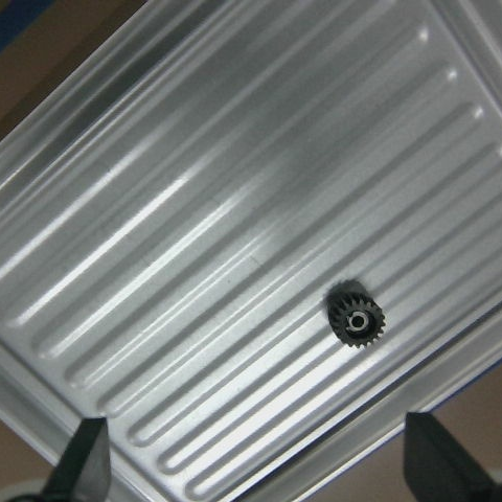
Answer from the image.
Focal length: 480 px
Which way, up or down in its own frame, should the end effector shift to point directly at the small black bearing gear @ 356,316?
The gripper should go up.
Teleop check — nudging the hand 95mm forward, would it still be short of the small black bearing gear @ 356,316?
no
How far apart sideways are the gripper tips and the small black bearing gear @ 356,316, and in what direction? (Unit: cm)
Just about 4.5cm to the right.
